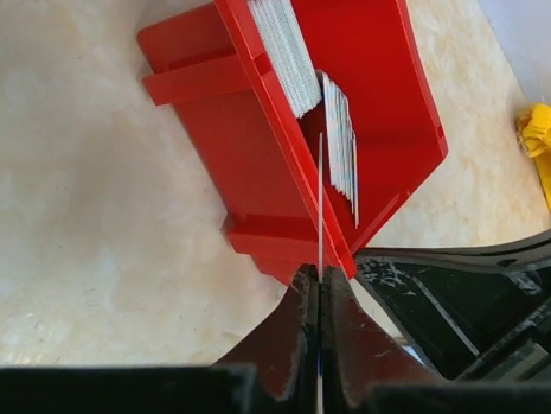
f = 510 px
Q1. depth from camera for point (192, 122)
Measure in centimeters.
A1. Estimated at 25.5 cm.

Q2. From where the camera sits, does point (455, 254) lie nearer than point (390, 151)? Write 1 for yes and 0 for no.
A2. 1

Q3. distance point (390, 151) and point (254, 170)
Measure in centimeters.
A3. approx 11.4 cm

